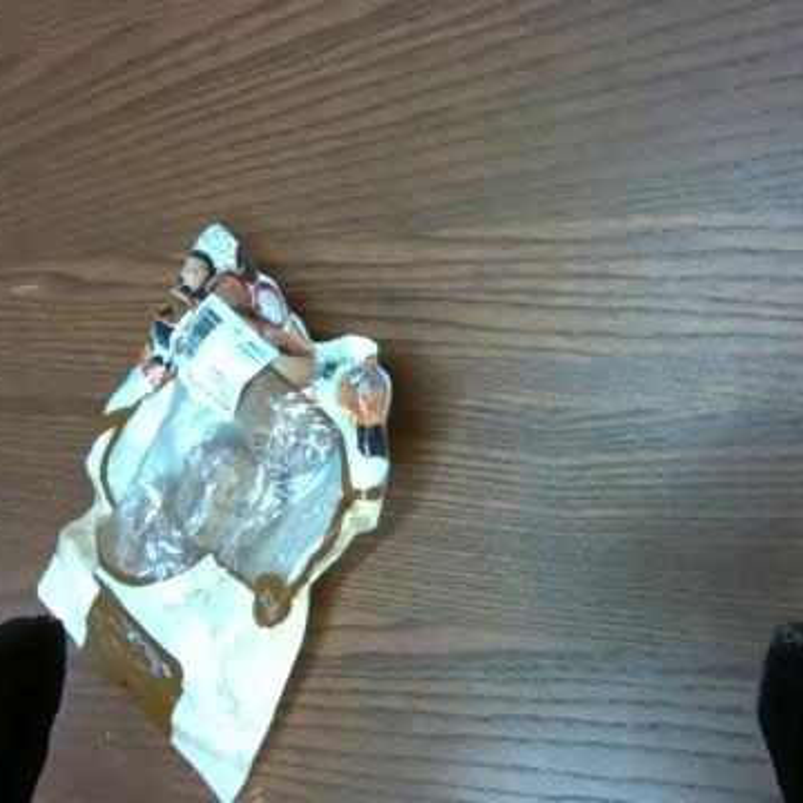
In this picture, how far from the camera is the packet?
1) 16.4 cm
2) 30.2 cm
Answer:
2)
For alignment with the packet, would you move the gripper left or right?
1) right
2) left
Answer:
2)
